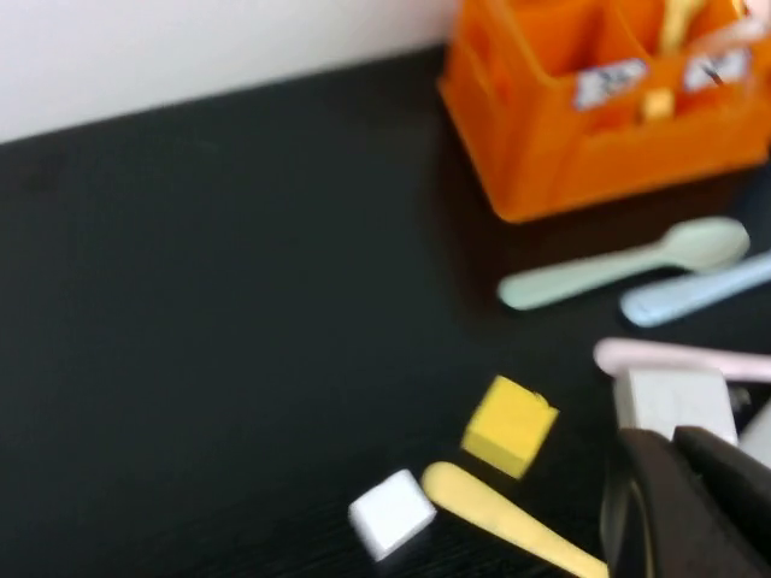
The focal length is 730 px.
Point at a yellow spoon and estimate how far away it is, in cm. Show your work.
Pixel: (506, 522)
Edge pixels: (506, 541), (523, 510)
Span in the image = √((523 - 506)² + (541 - 510)²) = 35 px
True span ≈ 1.8 cm
Depth = focal length × true span / span in the image = 730 × 1.8 / 35 = 37.5 cm
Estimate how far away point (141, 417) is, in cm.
39.5
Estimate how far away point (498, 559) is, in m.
0.376
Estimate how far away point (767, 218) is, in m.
0.509
